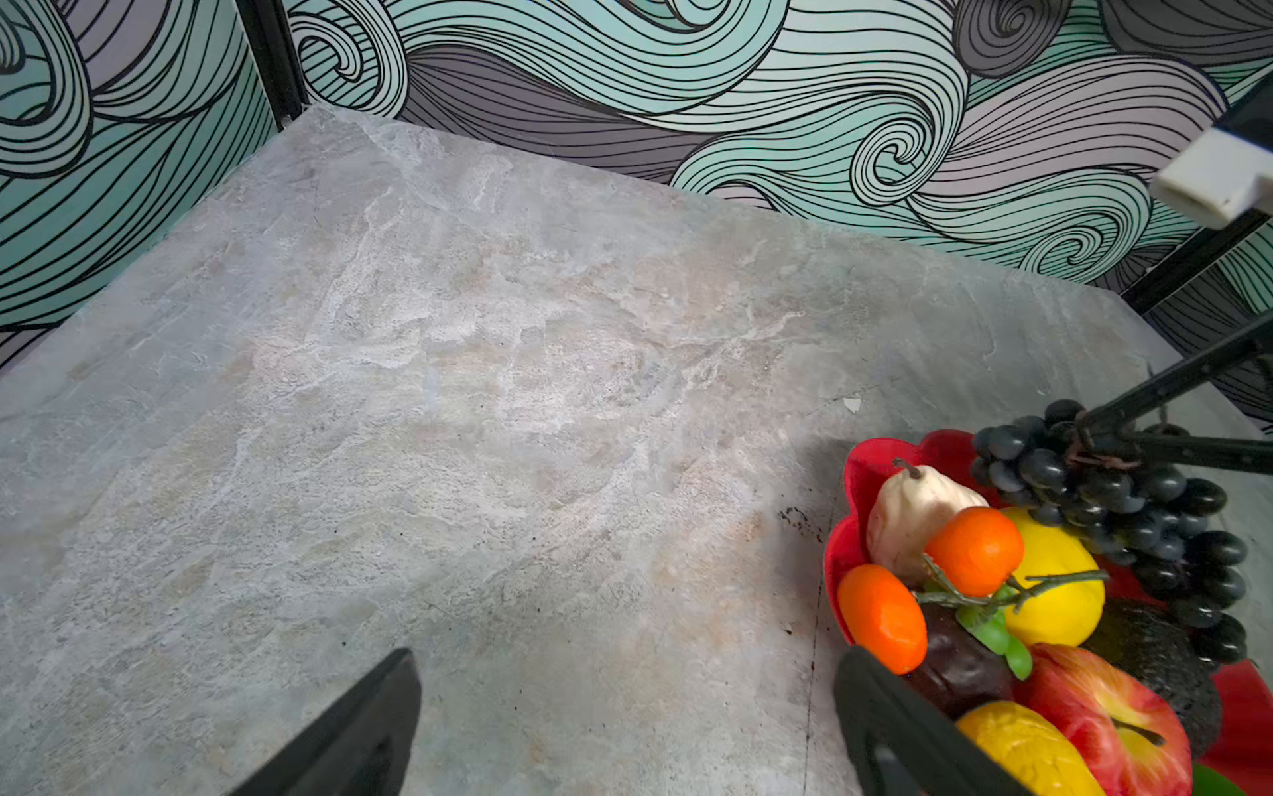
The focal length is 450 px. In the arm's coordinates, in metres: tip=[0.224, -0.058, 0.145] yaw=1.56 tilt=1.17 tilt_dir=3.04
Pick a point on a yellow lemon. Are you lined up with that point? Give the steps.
Yellow lemon: pixel (1005, 728)
Where the gripper would land if lowered straight down: (555, 743)
Error right in the picture: about 0.176 m
Error up in the picture: about 0.000 m
Picture right, in the arm's axes = (cos(yaw), sin(yaw)) = (cos(1.56), sin(1.56)) = (0.011, 1.000)
Picture up, in the arm's axes = (-sin(yaw), cos(yaw)) = (-1.000, 0.011)
Move = error right * picture right + error up * picture up = 0.176 * (0.011, 1.000) + 0.000 * (-1.000, 0.011) = (0.002, 0.176) m
Goal = tip + move = (0.224, -0.058) + (0.002, 0.176) = (0.226, 0.118) m
Distance to move = sqrt(0.002^2 + 0.176^2) = 0.176 m
Lined up (within 0.02 m)? 0.176 >= 0.02, so no
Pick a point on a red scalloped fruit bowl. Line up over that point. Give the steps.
Red scalloped fruit bowl: pixel (943, 449)
Where the gripper would land if lowered straight down: (555, 743)
Error right in the picture: about 0.248 m
Error up in the picture: about 0.153 m
Picture right, in the arm's axes = (cos(yaw), sin(yaw)) = (cos(1.56), sin(1.56)) = (0.011, 1.000)
Picture up, in the arm's axes = (-sin(yaw), cos(yaw)) = (-1.000, 0.011)
Move = error right * picture right + error up * picture up = 0.248 * (0.011, 1.000) + 0.153 * (-1.000, 0.011) = (-0.150, 0.250) m
Goal = tip + move = (0.224, -0.058) + (-0.150, 0.250) = (0.074, 0.192) m
Distance to move = sqrt((-0.150)^2 + 0.250^2) = 0.292 m
Lined up before moving (within 0.02 m)? 0.292 >= 0.02, so no
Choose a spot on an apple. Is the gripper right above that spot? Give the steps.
Apple: pixel (1116, 720)
Where the gripper would land if lowered straight down: (555, 743)
Error right in the picture: about 0.238 m
Error up in the picture: about 0.004 m
Picture right, in the arm's axes = (cos(yaw), sin(yaw)) = (cos(1.56), sin(1.56)) = (0.011, 1.000)
Picture up, in the arm's axes = (-sin(yaw), cos(yaw)) = (-1.000, 0.011)
Move = error right * picture right + error up * picture up = 0.238 * (0.011, 1.000) + 0.004 * (-1.000, 0.011) = (-0.001, 0.238) m
Goal = tip + move = (0.224, -0.058) + (-0.001, 0.238) = (0.223, 0.180) m
Distance to move = sqrt((-0.001)^2 + 0.238^2) = 0.238 m
Lined up (within 0.02 m)? 0.238 >= 0.02, so no
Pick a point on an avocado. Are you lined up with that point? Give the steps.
Avocado: pixel (1138, 637)
Where the gripper would land if lowered straight down: (555, 743)
Error right in the picture: about 0.305 m
Error up in the picture: about 0.041 m
Picture right, in the arm's axes = (cos(yaw), sin(yaw)) = (cos(1.56), sin(1.56)) = (0.011, 1.000)
Picture up, in the arm's axes = (-sin(yaw), cos(yaw)) = (-1.000, 0.011)
Move = error right * picture right + error up * picture up = 0.305 * (0.011, 1.000) + 0.041 * (-1.000, 0.011) = (-0.038, 0.305) m
Goal = tip + move = (0.224, -0.058) + (-0.038, 0.305) = (0.186, 0.247) m
Distance to move = sqrt((-0.038)^2 + 0.305^2) = 0.307 m
Lined up (within 0.02 m)? 0.307 >= 0.02, so no
